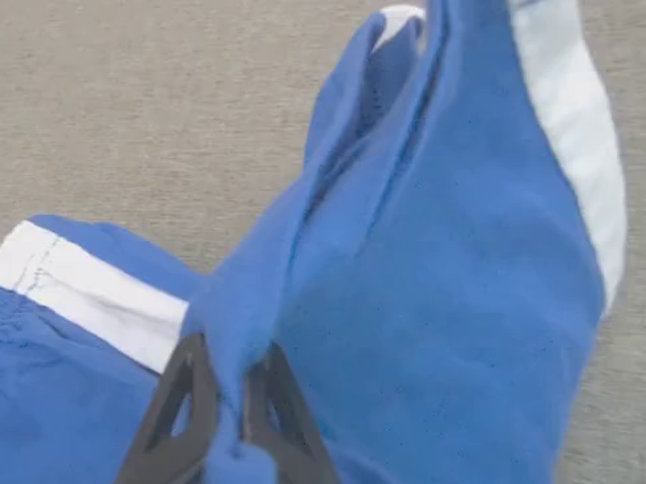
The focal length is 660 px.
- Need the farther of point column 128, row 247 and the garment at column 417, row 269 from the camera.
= point column 128, row 247
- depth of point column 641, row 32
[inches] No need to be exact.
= 10
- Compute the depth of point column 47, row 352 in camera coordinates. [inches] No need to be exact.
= 8
